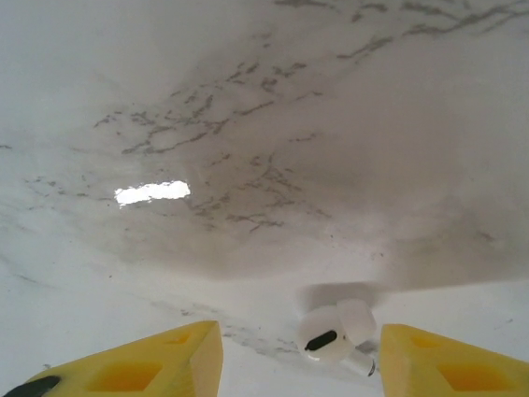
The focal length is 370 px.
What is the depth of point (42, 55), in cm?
7.4
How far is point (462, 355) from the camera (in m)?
0.07
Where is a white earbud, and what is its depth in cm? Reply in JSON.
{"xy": [331, 331], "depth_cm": 10.3}
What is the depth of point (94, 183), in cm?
9.0
